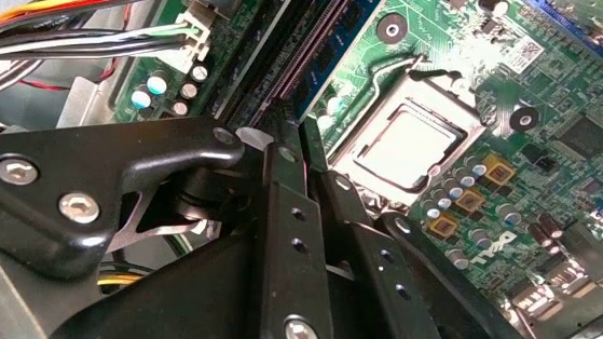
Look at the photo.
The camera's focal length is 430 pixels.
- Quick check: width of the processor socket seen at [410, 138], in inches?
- Probably around 2.2 inches.
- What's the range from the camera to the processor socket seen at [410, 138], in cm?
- 18.5 centimetres, roughly.
